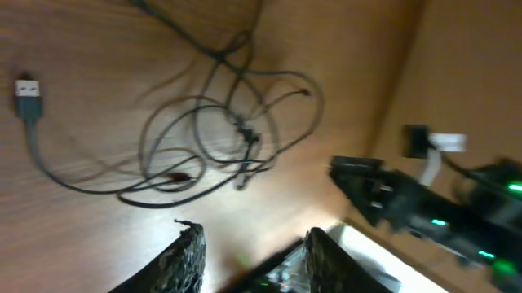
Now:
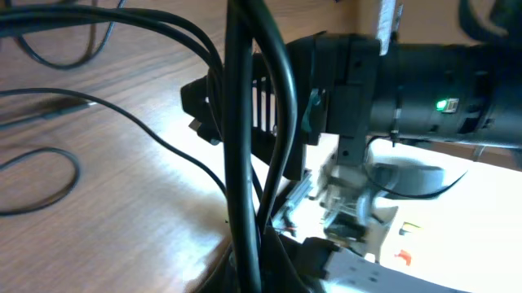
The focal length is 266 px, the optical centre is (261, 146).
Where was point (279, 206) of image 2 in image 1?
[277, 263]
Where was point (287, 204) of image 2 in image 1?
[285, 263]
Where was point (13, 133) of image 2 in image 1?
[192, 161]
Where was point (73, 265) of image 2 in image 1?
hidden
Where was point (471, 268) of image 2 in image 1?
out of view
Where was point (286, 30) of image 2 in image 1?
[337, 137]
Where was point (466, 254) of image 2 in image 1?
out of view
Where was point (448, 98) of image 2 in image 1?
[443, 245]
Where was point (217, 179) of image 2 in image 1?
hidden
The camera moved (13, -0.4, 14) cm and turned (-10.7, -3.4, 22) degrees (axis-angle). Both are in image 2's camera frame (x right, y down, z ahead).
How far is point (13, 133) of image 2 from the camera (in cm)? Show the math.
Match in image 1: (192, 161)
Lens distortion: small
With the camera's turn undone = (192, 161) rotated by (10.7, 3.4, -22) degrees = (209, 134)
Shift in x = 209 - 13 = 196 px
Pixels from centre = 209 - 261 = -52 px
Depth = (focal length · move right - pixels from centre · move ahead) / shift = (266 · 13 - (-52) · 14) / 196 = (3458 - (-728)) / 196 = 4186 / 196 = 21.4 cm
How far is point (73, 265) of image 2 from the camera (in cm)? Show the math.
Match in image 1: hidden, so can't triangulate
Estimated depth ≈ 26.5 cm
